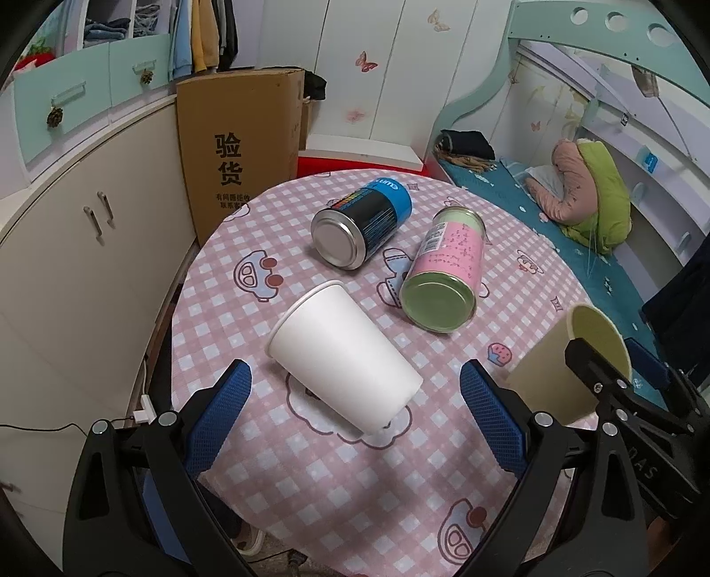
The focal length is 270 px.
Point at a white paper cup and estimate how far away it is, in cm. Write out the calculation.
Position in the image: (324, 339)
Edges: (290, 306), (404, 406)
Apparent span = sqrt((404 - 290)^2 + (406 - 306)^2) = 152 px
True span: about 8.7 cm
Distance = focal length * true span / apparent span = 270 * 8.7 / 152 = 15.5 cm
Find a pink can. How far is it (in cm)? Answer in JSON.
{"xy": [439, 289], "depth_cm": 20.7}
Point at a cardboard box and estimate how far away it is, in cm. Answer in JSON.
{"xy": [238, 121], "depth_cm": 75.1}
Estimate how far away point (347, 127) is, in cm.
143.5
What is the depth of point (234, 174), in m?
0.910
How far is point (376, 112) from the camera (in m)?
1.376
